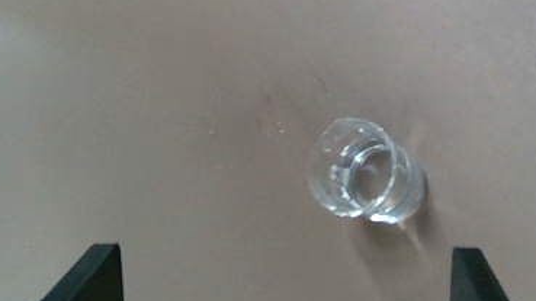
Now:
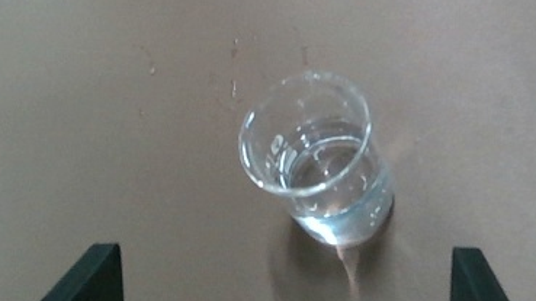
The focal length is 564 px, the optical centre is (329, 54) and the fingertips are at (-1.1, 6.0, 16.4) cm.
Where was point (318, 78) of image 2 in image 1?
[350, 120]
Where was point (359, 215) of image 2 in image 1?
[406, 199]
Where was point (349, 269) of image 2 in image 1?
[411, 234]
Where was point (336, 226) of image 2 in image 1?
[395, 212]
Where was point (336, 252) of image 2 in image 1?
[398, 226]
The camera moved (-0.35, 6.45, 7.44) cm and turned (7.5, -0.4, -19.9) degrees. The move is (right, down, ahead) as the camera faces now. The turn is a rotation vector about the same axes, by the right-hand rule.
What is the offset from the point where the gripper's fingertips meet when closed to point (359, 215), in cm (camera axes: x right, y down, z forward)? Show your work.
Match in image 1: (406, 199)
Lens distortion: small
Without the rotation = (406, 199) rotated by (-7.5, 0.4, 19.9) degrees = (344, 299)
Shift in y = 299 - 215 = 84 px
Pixels from centre = 299 - 54 = 245 px
Depth = (focal length × move down - pixels from centre × move ahead) / shift = (564 × 6.45 - 245 × 7.44) / 84 = (3637.8 - 1822.8) / 84 = 1815 / 84 = 21.6 cm
Right of the camera = (x - centre x) × depth / focal length = (359 - 329) × 21.6 / 564 = 1.1 cm
Down from the camera = (y - centre y) × depth / focal length = (215 - 54) × 21.6 / 564 = 6.2 cm
Offset = (right, down, depth) - fingertips = (1.1, 6.2, 21.6) - (-1.1, 6.0, 16.4) = (2.2, 0.2, 5.2) cm
Is that point where the fingertips would close? no
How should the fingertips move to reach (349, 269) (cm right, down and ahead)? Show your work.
Match in image 1: (411, 234)
Lens distortion: small
Without the rotation = (411, 234) rotated by (-7.5, 0.4, 19.9) degrees = (337, 337)
Shift in y = 337 - 269 = 68 px
Pixels from centre = 337 - 54 = 283 px
Depth = (focal length × move down - pixels from centre × move ahead) / shift = (564 × 6.45 - 283 × 7.44) / 68 = (3637.8 - 2105.52) / 68 = 1532.28 / 68 = 22.5 cm
Right of the camera = (x - centre x) × depth / focal length = (349 - 329) × 22.5 / 564 = 0.8 cm
Down from the camera = (y - centre y) × depth / focal length = (269 - 54) × 22.5 / 564 = 8.6 cm
Offset = (right, down, depth) - fingertips = (0.8, 8.6, 22.5) - (-1.1, 6.0, 16.4) = (1.9, 2.6, 6.1) cm
Is that point where the fingertips would close? no
